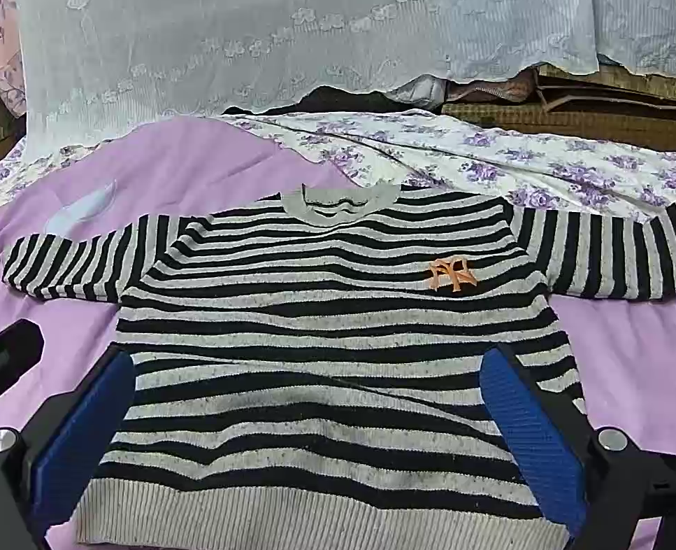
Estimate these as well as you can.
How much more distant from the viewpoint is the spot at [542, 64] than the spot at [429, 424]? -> The spot at [542, 64] is farther by 359 mm.
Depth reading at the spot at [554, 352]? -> Estimated at 314 mm.
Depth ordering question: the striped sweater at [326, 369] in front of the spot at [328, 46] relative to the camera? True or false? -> True
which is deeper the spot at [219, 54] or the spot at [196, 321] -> I'd go with the spot at [219, 54].
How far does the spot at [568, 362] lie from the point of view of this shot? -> Depth: 300 mm.
